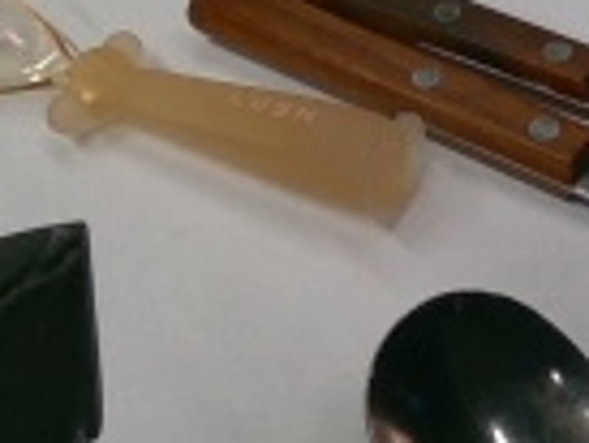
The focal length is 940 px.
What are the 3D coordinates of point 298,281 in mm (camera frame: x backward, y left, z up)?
(-170, -1, -11)

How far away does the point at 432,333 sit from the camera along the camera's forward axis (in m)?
0.14

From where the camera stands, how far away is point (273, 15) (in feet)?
0.66

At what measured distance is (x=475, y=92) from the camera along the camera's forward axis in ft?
0.58

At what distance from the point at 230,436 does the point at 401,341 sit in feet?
0.12

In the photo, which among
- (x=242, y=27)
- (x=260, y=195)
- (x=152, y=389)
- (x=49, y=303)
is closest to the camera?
(x=49, y=303)

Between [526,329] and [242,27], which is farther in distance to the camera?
[242,27]

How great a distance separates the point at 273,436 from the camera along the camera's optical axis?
151 millimetres

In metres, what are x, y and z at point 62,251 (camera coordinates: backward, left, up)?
(-0.083, 0.019, -0.002)

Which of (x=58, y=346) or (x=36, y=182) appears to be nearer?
(x=58, y=346)

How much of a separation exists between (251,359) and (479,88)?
2.61 inches

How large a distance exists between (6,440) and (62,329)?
0.01 metres

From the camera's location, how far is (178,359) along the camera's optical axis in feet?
0.54

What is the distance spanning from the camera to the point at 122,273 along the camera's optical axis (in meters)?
0.18

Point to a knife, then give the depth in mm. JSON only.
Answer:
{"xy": [569, 156], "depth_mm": 164}

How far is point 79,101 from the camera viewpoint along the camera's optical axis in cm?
20.1

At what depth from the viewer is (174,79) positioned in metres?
0.20

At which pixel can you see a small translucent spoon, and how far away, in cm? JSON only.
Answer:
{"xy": [182, 101], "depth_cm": 19.1}
